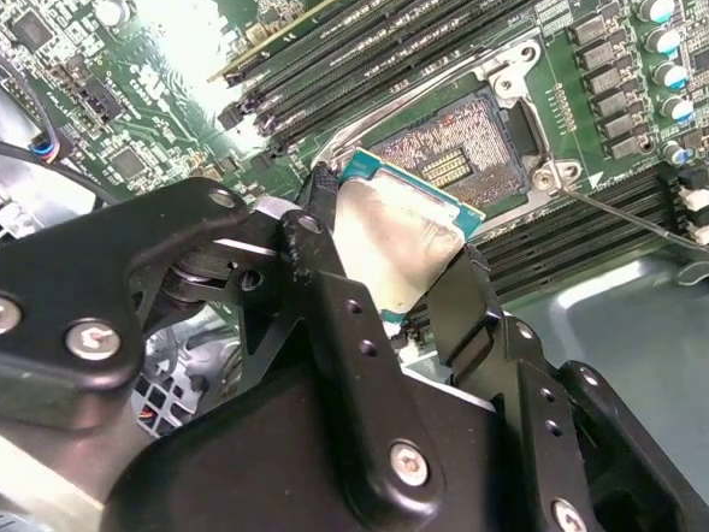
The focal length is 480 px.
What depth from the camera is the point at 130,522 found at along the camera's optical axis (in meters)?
0.05

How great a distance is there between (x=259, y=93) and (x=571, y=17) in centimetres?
12.1

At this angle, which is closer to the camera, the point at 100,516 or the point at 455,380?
the point at 100,516

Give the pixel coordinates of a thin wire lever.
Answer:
(628, 217)

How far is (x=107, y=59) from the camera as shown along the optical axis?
0.19 m

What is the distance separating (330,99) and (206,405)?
0.21 m

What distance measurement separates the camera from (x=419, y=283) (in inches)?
6.07

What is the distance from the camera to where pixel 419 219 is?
0.462 feet

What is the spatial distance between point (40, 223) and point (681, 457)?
30.0cm

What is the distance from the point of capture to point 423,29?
0.17 m

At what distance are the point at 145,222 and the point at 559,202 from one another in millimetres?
187

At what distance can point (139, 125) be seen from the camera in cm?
20.2

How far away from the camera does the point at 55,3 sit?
17.6 centimetres

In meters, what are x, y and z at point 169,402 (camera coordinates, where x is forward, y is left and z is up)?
(0.288, 0.111, -0.082)

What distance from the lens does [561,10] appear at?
171 mm

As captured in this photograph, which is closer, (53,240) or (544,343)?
(53,240)

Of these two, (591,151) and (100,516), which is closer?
(100,516)

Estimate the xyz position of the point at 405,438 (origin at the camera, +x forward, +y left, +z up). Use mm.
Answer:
(65, -7, -23)
